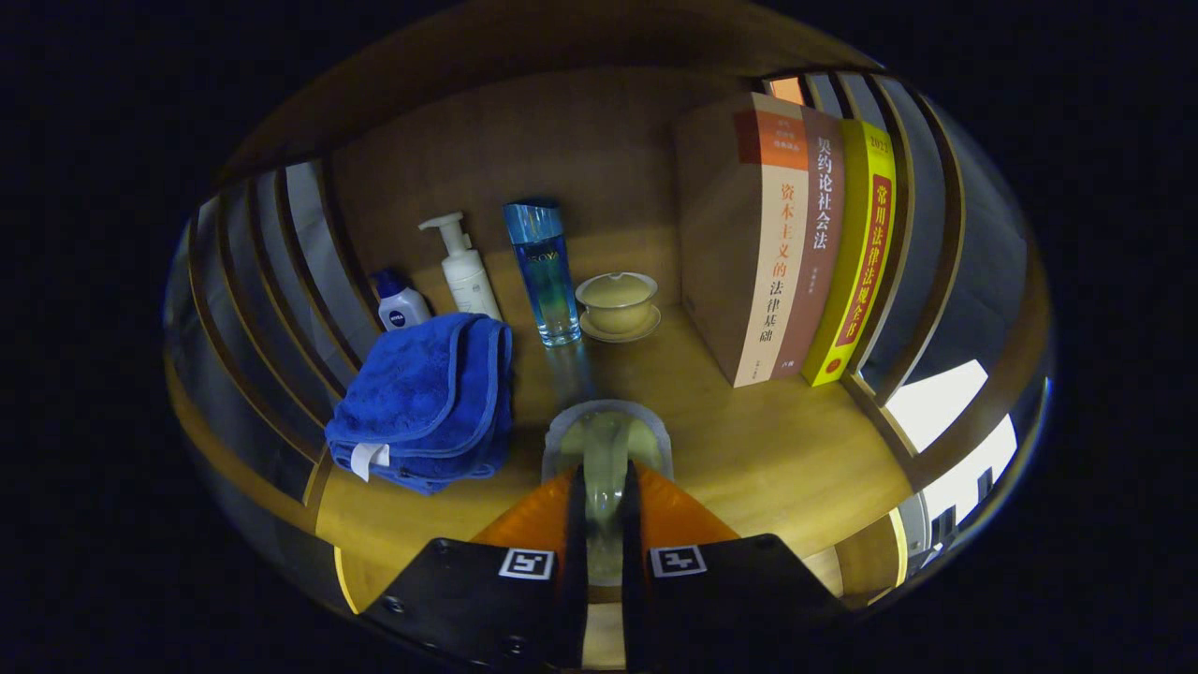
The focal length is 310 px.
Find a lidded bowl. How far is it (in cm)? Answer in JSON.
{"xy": [617, 305], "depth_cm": 30.5}
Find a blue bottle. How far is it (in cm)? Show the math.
Position in the image: (545, 273)
Endpoints: (522, 277), (568, 267)
Size in the image = √((568 − 522)² + (277 − 267)²) = 47 px
Real size ≈ 5.0 cm
Distance from the camera = focal length × real size / size in the image = 310 × 5.0 / 47 = 33.0 cm
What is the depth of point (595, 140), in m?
0.260
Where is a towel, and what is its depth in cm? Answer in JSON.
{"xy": [426, 398], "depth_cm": 20.1}
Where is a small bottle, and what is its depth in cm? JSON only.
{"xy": [400, 301], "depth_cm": 31.8}
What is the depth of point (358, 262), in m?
0.305
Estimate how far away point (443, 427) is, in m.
0.194
